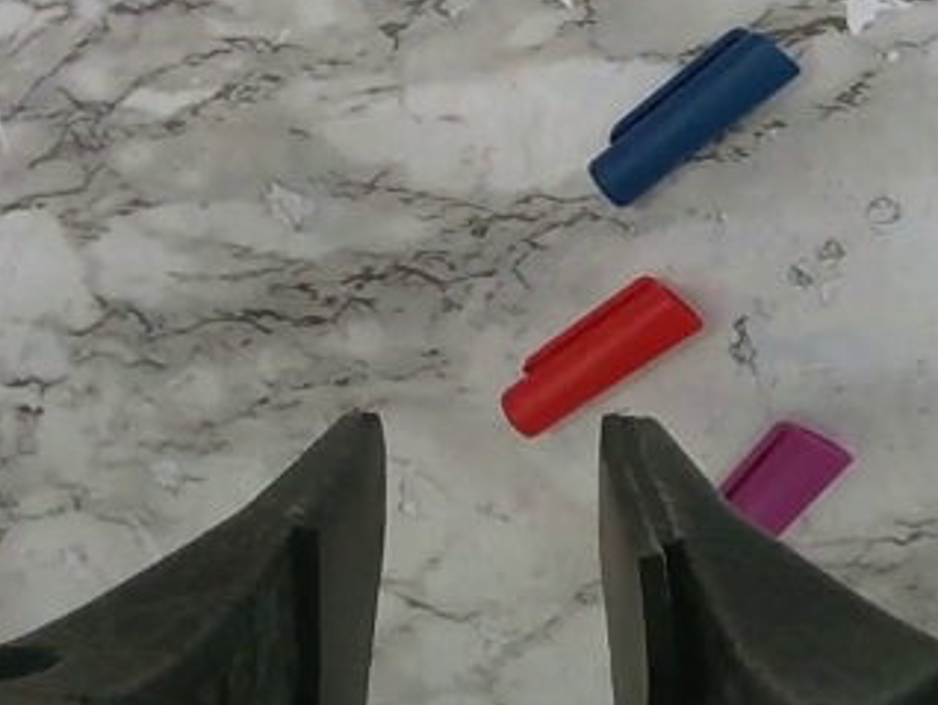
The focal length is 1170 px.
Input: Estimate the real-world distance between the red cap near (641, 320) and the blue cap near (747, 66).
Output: Roughly 5.0 cm in a straight line.
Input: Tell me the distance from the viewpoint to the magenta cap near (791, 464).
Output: Roughly 21.3 cm.
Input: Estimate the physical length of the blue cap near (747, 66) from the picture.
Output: About 4.1 cm.
